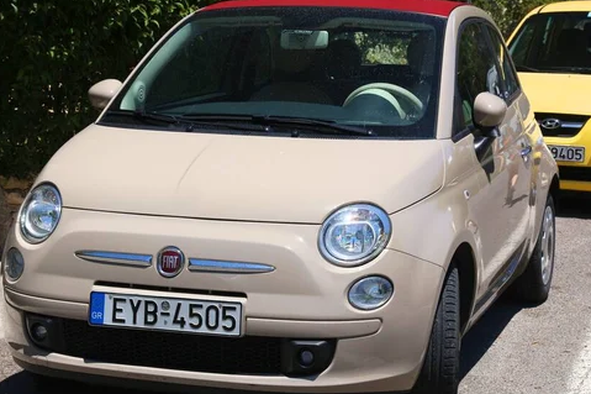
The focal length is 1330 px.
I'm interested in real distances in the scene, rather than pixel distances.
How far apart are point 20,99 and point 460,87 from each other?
9.78 feet

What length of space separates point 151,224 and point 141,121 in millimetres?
1018

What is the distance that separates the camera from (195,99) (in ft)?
19.3

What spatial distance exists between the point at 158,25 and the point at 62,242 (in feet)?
12.2

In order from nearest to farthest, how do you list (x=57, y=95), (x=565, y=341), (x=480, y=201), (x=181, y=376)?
(x=181, y=376)
(x=480, y=201)
(x=565, y=341)
(x=57, y=95)

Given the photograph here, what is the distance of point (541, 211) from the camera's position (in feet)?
23.3

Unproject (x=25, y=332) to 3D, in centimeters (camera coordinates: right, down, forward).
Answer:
(-101, 51, 499)

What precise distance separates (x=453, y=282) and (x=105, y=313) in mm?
1336

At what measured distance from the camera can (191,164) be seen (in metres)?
5.09

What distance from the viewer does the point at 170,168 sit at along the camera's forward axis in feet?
16.6

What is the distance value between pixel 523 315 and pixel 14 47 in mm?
3220

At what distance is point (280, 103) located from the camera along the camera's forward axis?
573cm

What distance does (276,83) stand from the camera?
5.90 meters

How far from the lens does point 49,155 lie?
319 inches

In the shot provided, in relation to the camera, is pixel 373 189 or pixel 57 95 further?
pixel 57 95

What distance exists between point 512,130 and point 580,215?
4.23 m

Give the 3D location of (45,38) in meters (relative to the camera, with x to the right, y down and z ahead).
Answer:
(-1.44, -0.91, 7.70)

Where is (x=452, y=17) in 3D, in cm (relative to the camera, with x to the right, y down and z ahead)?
(72, -82, 614)

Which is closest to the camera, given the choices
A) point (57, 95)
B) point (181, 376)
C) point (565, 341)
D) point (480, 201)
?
point (181, 376)

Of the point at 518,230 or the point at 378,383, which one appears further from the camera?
the point at 518,230

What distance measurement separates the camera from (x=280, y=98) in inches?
227

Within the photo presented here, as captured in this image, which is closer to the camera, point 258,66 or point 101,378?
point 101,378

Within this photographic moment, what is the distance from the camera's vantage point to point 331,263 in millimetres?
4665
